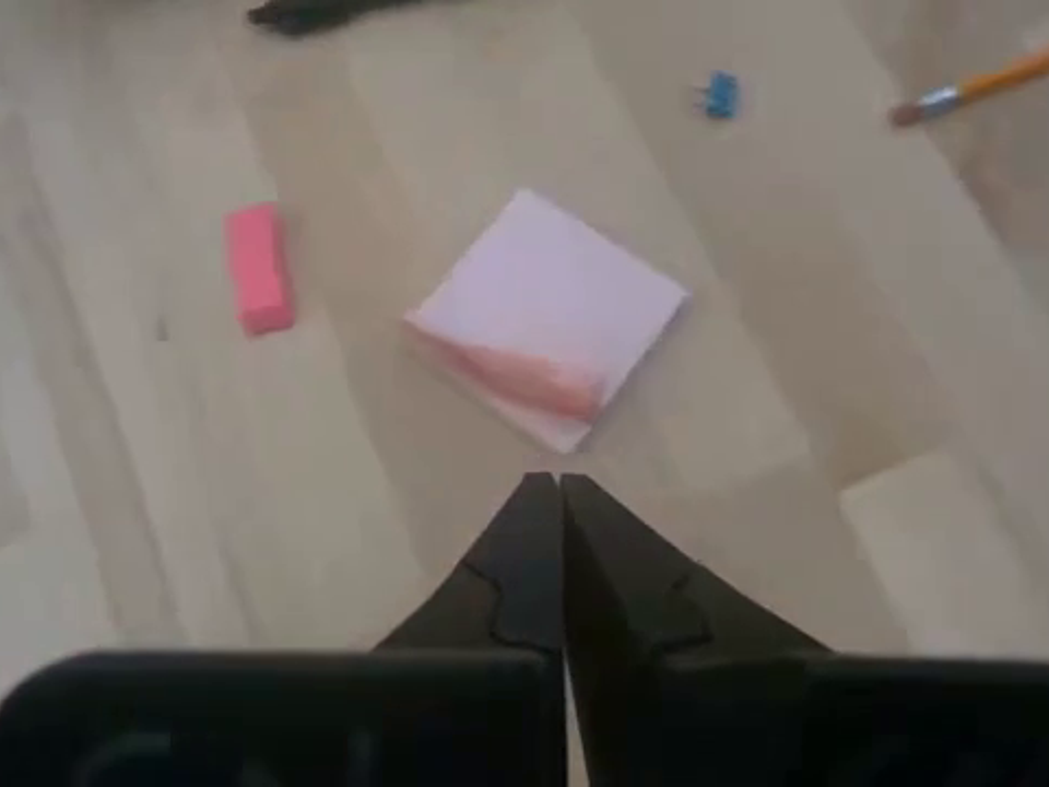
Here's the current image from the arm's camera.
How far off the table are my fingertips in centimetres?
The fingertips are 14.7 cm off the table.

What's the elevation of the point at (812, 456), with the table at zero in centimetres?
Measured up from the table, the point at (812, 456) is at 0.0 cm.

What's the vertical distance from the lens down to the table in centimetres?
The camera is 25.8 cm above the table.

